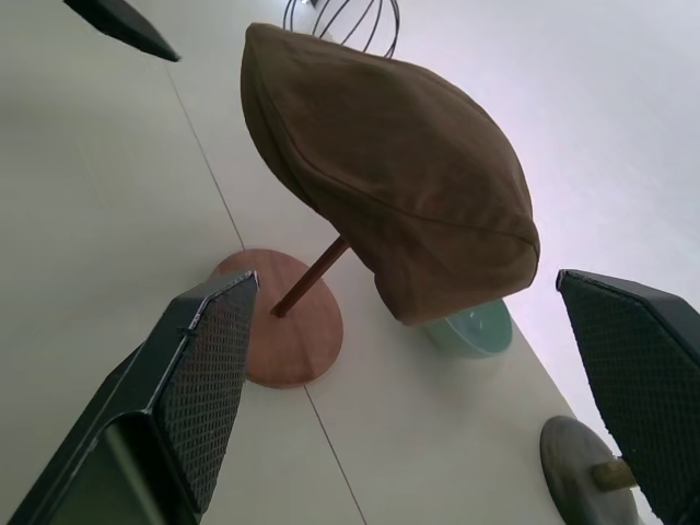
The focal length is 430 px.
The distance between the lens and the surface at (573, 489) is 0.490 m.
Seen from the camera, the surface at (420, 338) lies at a depth of 0.509 m.
Weighing the surface at (183, 318) against the surface at (316, 278) for camera distance, the nearer is the surface at (183, 318).
The vector from the surface at (573, 489) to the surface at (183, 318) has a length of 0.569 m.
As far as I can tell, the surface at (287, 333) is 0.398 m from the camera.
A string stretched from the surface at (420, 338) to the surface at (397, 222) would measure 0.323 m.
The depth at the surface at (317, 170) is 0.214 m.
